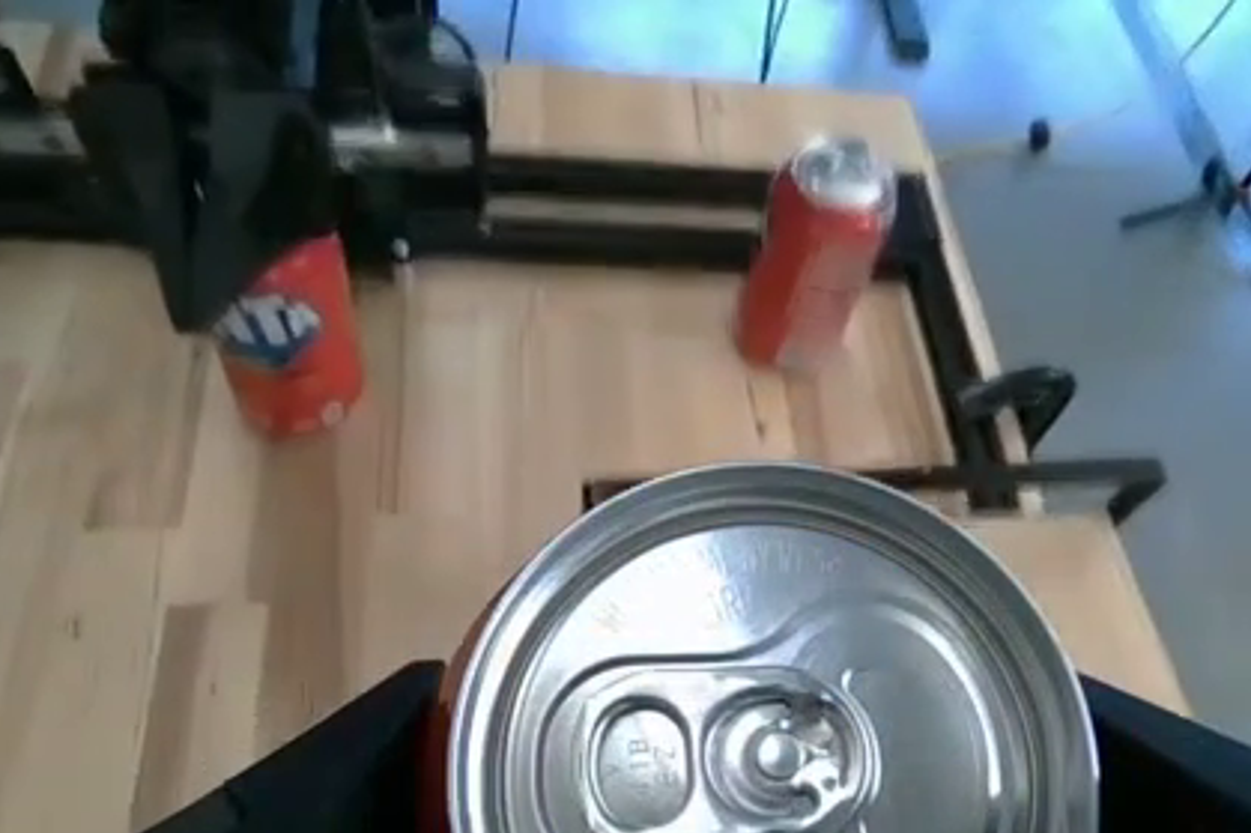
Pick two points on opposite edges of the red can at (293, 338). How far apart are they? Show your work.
Actual size: about 5.9 cm
Edges: (222, 353), (354, 326)
Apparent size = sqrt((354 - 222)^2 + (353 - 326)^2) = 135 px
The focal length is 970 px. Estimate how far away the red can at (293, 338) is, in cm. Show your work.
Distance from the camera = focal length * actual size / apparent size = 970 * 5.9 / 135 = 42.4 cm
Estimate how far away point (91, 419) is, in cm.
48.1
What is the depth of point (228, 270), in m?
0.30
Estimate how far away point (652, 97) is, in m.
0.67
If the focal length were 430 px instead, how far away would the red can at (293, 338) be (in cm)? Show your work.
Distance from the camera = focal length * actual size / apparent size = 430 * 5.9 / 135 = 18.8 cm
